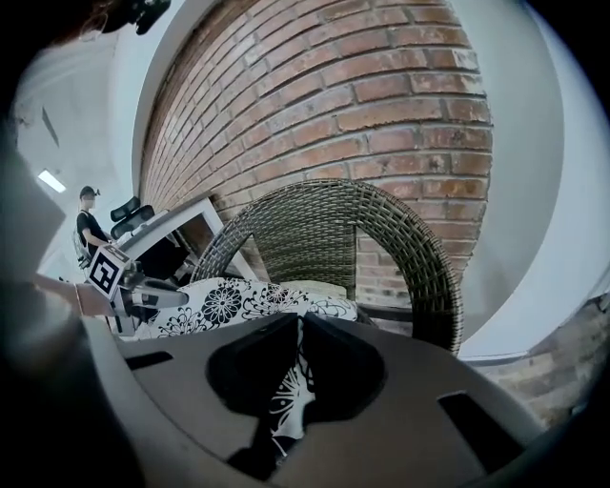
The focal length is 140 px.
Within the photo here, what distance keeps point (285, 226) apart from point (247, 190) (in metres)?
0.287

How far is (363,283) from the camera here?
0.550 meters

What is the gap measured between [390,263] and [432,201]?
237 mm

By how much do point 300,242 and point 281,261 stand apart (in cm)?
8.8

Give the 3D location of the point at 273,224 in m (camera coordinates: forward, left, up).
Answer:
(0.382, 0.079, 0.051)

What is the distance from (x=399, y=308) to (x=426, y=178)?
53.6 centimetres

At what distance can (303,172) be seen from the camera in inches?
15.41

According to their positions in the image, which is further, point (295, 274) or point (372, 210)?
point (295, 274)

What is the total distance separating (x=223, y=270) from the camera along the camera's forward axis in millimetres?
396

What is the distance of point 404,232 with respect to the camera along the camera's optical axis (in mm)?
181

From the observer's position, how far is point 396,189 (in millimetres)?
306

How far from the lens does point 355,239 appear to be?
0.299m

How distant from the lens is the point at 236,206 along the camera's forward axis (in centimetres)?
61.4

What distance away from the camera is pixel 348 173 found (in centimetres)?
34.1

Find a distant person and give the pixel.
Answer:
[89,228]

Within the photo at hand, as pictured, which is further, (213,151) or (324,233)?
(213,151)

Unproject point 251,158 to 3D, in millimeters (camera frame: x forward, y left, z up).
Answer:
(435, 174, 291)

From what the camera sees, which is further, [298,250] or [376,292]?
[376,292]
